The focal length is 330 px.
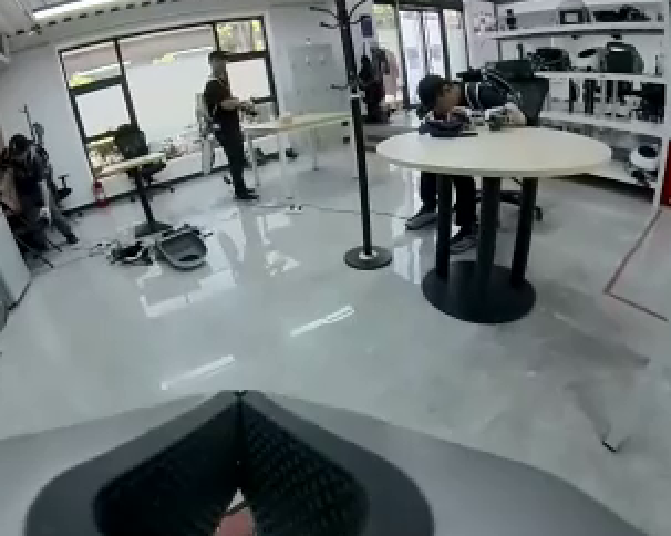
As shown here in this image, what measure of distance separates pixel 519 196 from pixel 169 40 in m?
4.994

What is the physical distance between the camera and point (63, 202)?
12.299 ft

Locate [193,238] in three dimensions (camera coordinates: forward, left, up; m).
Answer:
(2.301, 1.037, 0.217)

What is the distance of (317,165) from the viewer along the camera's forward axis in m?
4.289

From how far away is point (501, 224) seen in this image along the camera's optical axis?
2249 millimetres

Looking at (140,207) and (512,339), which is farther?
(140,207)

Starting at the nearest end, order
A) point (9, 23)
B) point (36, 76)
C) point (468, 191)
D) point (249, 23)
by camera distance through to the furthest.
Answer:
point (468, 191) → point (9, 23) → point (36, 76) → point (249, 23)

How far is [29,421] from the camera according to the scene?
0.972 metres

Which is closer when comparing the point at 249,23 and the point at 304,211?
the point at 304,211

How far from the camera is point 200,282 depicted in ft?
6.388

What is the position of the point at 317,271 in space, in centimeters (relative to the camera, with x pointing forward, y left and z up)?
(196.0, 10.1, -2.0)

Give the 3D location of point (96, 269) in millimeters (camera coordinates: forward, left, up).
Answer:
(2229, 1893, -35)

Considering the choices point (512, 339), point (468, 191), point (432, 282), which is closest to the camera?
point (512, 339)

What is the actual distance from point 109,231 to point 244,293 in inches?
88.80

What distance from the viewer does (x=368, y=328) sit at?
148.5 cm

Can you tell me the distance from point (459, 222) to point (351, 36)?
1.217 meters

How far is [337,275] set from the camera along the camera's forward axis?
1893 mm

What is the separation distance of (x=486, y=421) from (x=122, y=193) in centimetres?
515.9

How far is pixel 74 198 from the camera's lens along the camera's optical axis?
3.795 meters

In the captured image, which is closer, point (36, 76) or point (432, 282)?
point (432, 282)

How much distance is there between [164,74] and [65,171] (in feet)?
6.993

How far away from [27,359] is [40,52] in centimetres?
450.1

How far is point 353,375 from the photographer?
4.149 ft
